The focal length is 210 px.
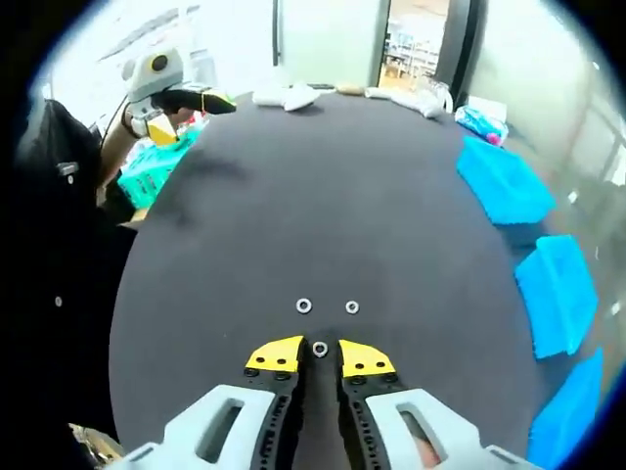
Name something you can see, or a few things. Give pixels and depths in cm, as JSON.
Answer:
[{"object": "dark table", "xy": [294, 216], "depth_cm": 17.6}]

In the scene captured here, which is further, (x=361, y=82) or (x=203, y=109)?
(x=361, y=82)

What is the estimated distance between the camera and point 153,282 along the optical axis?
0.132m

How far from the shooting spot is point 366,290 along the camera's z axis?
5.54 inches

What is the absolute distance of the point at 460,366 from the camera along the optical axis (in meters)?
0.106

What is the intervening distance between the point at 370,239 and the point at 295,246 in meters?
0.060

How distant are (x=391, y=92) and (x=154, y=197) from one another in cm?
154.2

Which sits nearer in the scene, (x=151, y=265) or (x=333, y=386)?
(x=333, y=386)

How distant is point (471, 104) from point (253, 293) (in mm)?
608

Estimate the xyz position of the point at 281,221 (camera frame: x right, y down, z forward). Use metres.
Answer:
(-0.035, -0.017, 0.172)

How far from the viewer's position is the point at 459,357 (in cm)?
11.0

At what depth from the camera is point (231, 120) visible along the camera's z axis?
0.301 metres

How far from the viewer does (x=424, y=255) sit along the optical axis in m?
0.159

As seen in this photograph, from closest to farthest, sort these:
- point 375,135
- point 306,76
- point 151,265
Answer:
point 151,265
point 375,135
point 306,76

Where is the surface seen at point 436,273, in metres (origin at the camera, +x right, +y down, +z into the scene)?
(0.093, 0.026, 0.149)

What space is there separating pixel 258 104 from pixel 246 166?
0.720 feet

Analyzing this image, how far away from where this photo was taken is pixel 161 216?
172 mm

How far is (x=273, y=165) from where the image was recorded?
217 mm
